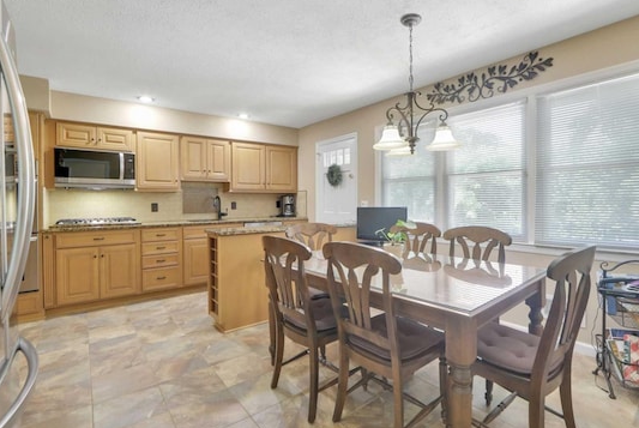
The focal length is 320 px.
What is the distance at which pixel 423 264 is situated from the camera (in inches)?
89.3

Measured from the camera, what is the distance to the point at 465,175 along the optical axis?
10.9 ft

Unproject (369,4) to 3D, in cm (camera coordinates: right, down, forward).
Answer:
(34, -141, 214)

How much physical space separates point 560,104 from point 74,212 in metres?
5.41

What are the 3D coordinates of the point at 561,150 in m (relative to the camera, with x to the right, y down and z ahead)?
(2.04, -0.53, 2.62)

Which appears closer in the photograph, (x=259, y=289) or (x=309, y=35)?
(x=309, y=35)

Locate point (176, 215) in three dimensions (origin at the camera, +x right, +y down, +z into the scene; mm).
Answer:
(-2106, 13, 4913)

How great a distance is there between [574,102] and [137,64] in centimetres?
389

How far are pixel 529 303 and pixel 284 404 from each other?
1616mm

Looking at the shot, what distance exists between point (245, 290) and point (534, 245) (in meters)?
2.69

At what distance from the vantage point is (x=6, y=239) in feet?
2.90

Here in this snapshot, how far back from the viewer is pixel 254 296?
3.23 metres

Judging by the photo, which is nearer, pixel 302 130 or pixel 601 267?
pixel 601 267

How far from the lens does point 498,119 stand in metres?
3.04

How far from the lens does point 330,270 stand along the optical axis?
5.43 ft

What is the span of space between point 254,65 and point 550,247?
10.4 ft

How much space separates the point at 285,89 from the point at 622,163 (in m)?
3.22

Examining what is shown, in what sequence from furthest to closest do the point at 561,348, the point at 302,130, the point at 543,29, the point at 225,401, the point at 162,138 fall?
the point at 302,130
the point at 162,138
the point at 543,29
the point at 225,401
the point at 561,348

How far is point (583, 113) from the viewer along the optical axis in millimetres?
2501

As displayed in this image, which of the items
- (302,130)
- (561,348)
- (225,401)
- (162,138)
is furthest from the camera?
(302,130)

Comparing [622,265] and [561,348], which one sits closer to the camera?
[561,348]

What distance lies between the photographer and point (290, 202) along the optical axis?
228 inches

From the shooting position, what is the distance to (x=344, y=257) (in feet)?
4.96
